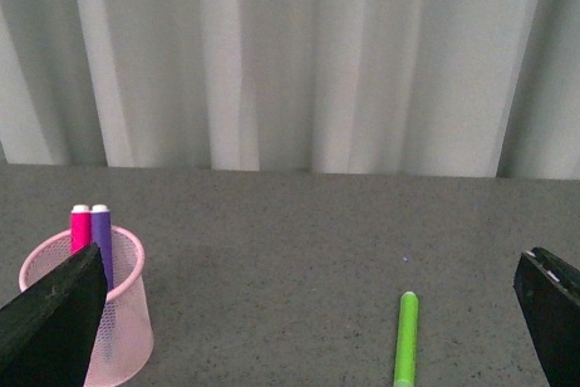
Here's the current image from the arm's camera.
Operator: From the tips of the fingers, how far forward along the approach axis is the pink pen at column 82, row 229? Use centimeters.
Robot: 22
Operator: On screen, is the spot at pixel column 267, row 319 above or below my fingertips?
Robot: Below.
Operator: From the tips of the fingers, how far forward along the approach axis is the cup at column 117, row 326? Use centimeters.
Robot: 17
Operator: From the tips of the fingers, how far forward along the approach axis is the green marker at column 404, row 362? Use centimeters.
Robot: 18
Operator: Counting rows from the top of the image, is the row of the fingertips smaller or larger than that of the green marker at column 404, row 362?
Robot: Smaller.
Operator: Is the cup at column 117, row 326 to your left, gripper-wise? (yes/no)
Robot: Yes.
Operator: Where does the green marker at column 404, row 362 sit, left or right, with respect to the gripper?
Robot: right
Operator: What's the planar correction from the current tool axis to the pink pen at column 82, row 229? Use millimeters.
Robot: left: 145, down: 173
